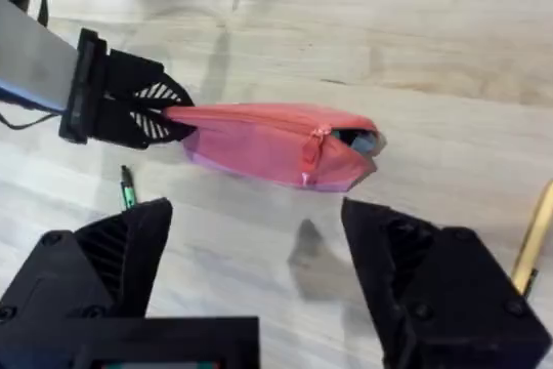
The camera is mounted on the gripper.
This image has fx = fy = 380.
If I'm looking through this camera, how far away is the bag in millimeters? Format: JSON -> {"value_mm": 368}
How much length does the bag have in millimeters? Format: JSON -> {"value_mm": 194}
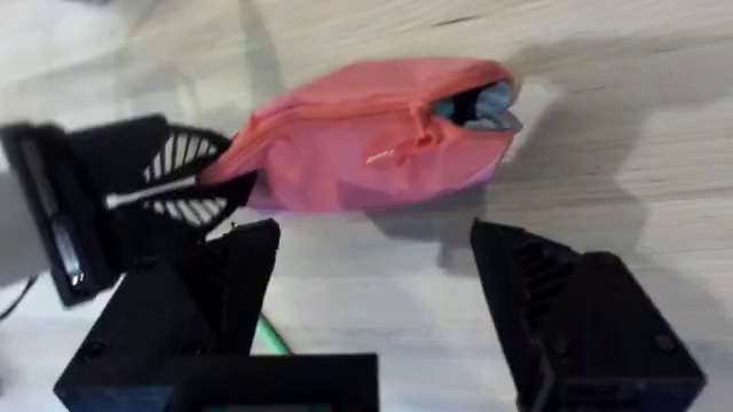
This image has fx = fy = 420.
If I'm looking through this camera, how far away is the bag in millimeters? Format: JSON -> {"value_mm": 252}
